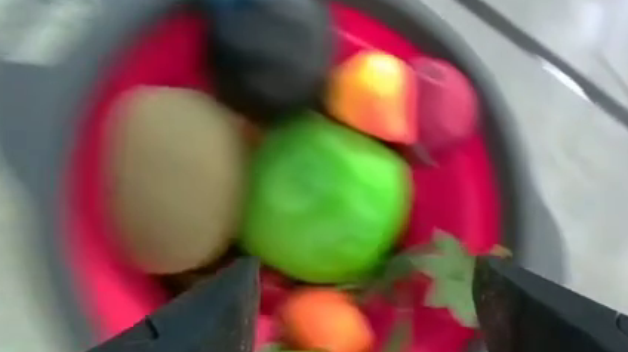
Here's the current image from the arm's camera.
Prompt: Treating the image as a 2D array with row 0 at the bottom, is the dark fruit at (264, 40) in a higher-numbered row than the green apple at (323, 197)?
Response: yes

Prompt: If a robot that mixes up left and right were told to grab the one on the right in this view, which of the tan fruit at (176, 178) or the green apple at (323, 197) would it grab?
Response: the tan fruit

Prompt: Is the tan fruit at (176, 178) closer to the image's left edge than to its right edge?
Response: yes

